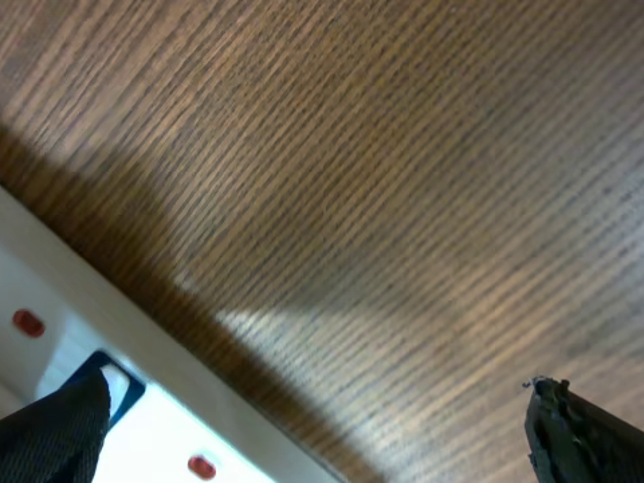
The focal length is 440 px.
depth to the point at (132, 412): 10.6 centimeters
the point at (273, 124) observed depth: 10.5 centimeters
viewer distance to the point at (18, 360): 10.1 centimeters
the point at (362, 23) depth estimate: 9.6 centimeters
Euclidean distance the point at (152, 365) to the point at (18, 360): 3.0 centimeters
the point at (377, 227) depth: 10.9 centimeters
camera range to the point at (23, 352): 10.1 centimeters
